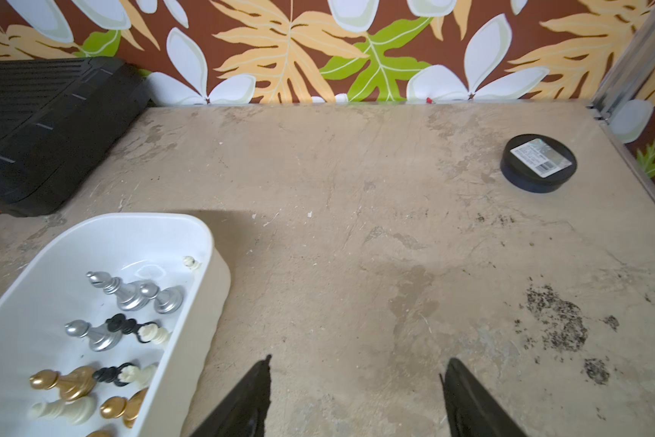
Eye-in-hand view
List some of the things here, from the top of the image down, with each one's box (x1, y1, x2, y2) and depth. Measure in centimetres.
1. black round container: [500, 134, 577, 193]; 31.6 cm
2. silver chess piece: [86, 271, 155, 311]; 25.2 cm
3. silver chess piece: [139, 282, 183, 314]; 25.4 cm
4. black chess piece: [105, 313, 157, 343]; 21.3 cm
5. silver chess piece: [65, 320, 122, 352]; 23.9 cm
6. white chess piece: [138, 324, 170, 346]; 21.2 cm
7. black chess piece: [92, 362, 135, 387]; 21.0 cm
8. white chess piece: [118, 364, 157, 389]; 21.7 cm
9. gold chess piece: [30, 366, 97, 402]; 21.4 cm
10. gold chess piece: [100, 388, 148, 428]; 18.8 cm
11. white chess piece: [28, 396, 97, 425]; 21.1 cm

